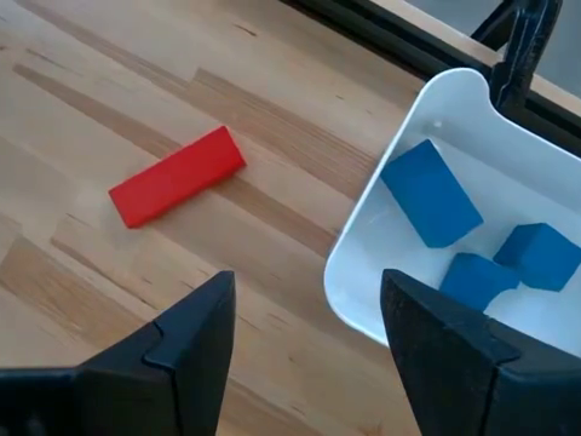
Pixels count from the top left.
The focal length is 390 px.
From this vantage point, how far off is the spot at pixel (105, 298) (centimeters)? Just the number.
26.8
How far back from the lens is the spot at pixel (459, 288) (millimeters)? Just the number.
254
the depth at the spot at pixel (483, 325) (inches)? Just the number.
2.9
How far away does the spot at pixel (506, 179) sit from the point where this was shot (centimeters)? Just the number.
27.2
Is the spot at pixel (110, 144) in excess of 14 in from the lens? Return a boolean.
false
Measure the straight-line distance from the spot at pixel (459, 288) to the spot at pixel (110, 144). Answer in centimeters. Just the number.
25.6
